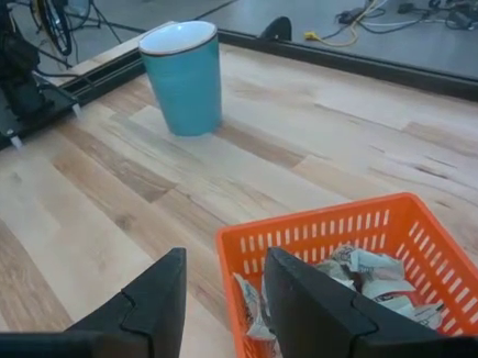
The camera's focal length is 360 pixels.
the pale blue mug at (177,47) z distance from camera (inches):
15.6
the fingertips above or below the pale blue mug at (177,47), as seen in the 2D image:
below
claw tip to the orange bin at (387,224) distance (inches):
8.7
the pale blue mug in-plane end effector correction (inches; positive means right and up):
(-1.1, 3.0)
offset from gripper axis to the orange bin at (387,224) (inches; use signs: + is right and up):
(5.6, -2.3)
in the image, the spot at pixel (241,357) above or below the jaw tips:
below
